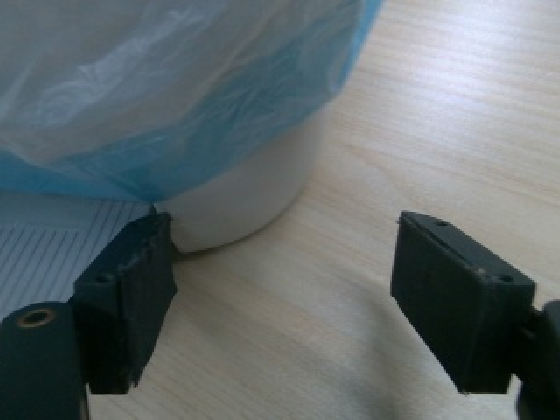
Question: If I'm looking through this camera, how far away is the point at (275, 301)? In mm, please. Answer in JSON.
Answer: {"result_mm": 119}

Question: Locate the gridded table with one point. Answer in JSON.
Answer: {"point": null}

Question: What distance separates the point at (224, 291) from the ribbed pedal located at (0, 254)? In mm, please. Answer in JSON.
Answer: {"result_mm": 67}

